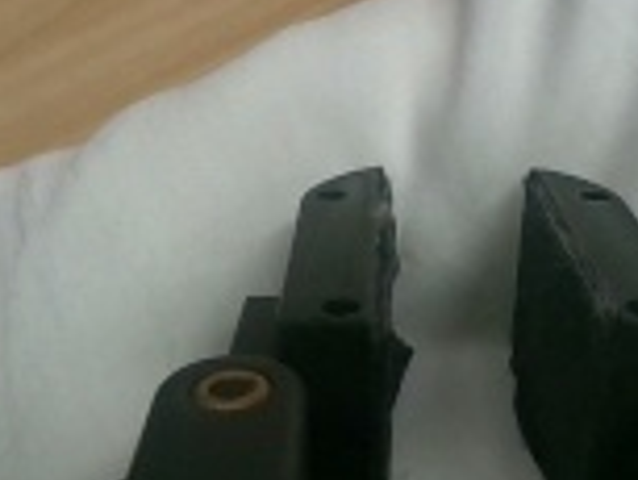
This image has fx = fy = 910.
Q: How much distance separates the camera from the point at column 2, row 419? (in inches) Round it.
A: 5
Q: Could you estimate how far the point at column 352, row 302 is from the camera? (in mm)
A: 86
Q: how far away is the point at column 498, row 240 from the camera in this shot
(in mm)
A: 147
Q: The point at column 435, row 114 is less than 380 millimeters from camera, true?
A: Yep
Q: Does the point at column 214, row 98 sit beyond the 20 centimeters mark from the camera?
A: Nope
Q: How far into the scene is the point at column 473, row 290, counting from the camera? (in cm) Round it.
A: 14
